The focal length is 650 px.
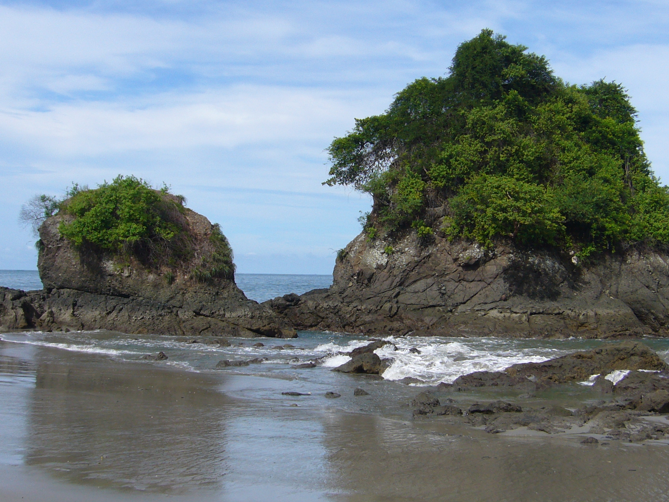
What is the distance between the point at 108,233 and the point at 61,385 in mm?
15097

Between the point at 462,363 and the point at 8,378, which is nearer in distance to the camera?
the point at 8,378

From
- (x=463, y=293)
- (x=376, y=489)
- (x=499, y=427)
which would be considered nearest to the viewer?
(x=376, y=489)

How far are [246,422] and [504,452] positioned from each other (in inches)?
136

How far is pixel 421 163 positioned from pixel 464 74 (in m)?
4.67

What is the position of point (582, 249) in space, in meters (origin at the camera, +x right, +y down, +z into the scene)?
(10.65, -0.06, 27.44)

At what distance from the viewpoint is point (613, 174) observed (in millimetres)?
27734

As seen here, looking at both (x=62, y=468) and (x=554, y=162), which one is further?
(x=554, y=162)

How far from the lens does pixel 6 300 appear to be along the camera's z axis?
81.5 ft

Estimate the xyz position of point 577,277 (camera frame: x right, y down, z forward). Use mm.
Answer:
(10322, 1151, 27140)

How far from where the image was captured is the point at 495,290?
86.0ft

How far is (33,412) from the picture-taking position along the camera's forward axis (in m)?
9.24

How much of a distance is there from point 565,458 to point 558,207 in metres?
20.7

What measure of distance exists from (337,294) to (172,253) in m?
7.34

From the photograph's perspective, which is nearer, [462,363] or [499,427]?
[499,427]

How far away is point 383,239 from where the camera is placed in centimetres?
2926

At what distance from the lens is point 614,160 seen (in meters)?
28.4

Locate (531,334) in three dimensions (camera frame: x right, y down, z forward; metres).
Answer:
(7.60, 3.22, 24.74)

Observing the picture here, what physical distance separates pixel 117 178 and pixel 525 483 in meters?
23.6

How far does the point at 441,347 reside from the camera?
1784 cm

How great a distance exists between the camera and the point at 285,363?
52.9 feet

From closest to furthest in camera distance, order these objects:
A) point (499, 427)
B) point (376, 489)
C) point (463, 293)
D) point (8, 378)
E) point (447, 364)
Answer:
point (376, 489) → point (499, 427) → point (8, 378) → point (447, 364) → point (463, 293)

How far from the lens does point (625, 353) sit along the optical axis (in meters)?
13.5
